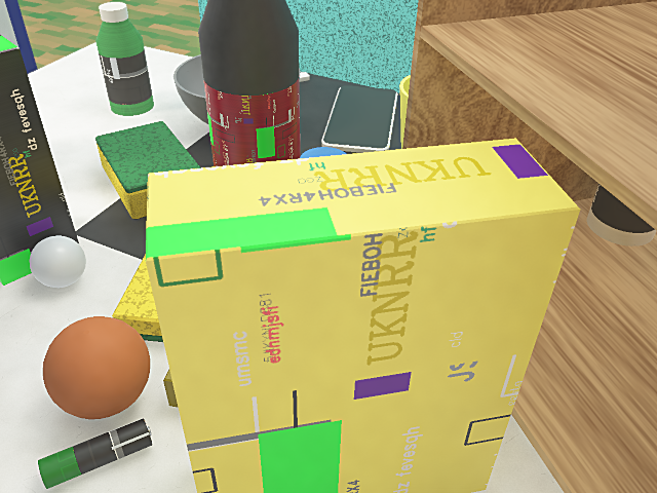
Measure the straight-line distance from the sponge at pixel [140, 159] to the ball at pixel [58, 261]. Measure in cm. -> 15.5 cm.
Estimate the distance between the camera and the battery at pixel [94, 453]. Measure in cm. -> 37.6 cm.
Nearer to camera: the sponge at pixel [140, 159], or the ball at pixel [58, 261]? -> The ball.
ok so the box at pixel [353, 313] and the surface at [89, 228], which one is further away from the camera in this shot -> The surface at [89, 228].
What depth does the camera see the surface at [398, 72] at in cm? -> 105.4 cm.
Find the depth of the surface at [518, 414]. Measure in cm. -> 41.4 cm.
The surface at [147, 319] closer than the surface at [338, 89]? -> Yep.
